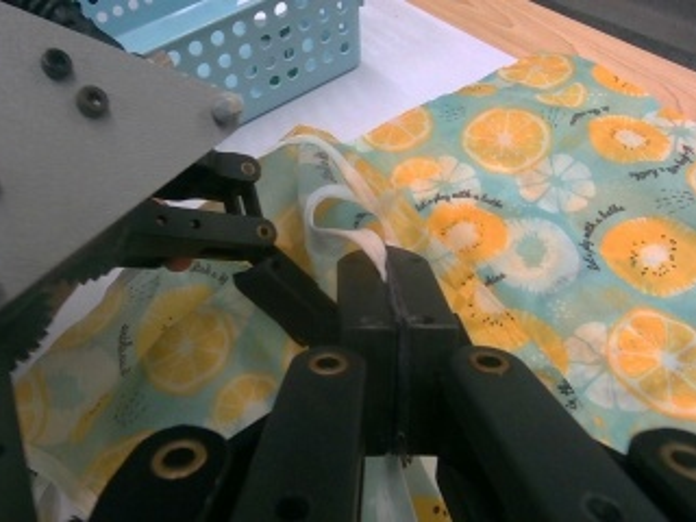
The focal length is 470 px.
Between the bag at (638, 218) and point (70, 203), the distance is 10.6 inches.
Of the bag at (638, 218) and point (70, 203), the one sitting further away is the bag at (638, 218).
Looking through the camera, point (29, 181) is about 2.3 inches away.
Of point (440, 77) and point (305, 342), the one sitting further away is point (440, 77).
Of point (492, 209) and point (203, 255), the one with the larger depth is point (492, 209).
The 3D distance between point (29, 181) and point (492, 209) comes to 9.7 inches.
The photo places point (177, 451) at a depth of 2.8 inches.
